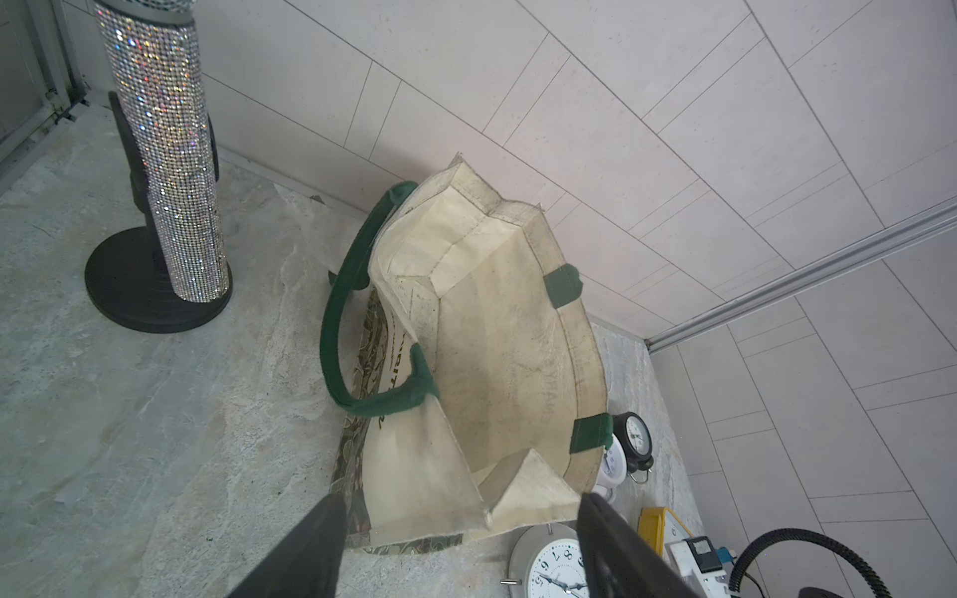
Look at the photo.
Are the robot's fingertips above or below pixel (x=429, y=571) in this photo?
In the photo, the robot's fingertips are above pixel (x=429, y=571).
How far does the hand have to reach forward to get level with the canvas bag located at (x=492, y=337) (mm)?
Estimated 305mm.
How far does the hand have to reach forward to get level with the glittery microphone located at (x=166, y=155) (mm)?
Estimated 146mm.
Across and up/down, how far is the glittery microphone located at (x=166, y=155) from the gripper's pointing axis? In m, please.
Go 0.173m to the left and 0.076m up.
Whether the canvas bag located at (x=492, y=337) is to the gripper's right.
Yes
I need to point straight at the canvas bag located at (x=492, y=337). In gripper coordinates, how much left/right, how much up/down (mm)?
Shift 32mm to the right and 135mm down.
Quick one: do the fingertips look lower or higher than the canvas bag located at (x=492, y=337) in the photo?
In the photo, the fingertips appear lower than the canvas bag located at (x=492, y=337).
